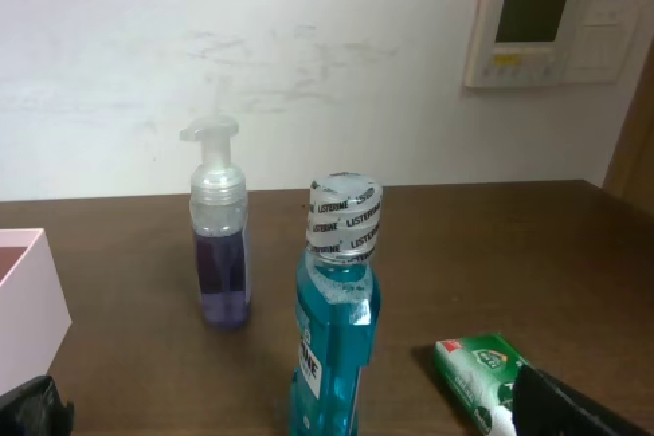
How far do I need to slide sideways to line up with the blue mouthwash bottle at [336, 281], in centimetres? Right by 3 cm.
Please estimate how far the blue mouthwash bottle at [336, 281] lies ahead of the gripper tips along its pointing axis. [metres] 0.09 m.
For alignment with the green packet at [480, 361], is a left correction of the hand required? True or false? False.
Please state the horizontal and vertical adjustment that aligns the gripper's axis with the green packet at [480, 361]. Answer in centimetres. Right by 14 cm, then down by 13 cm.
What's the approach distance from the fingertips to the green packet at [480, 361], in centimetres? 16 cm.
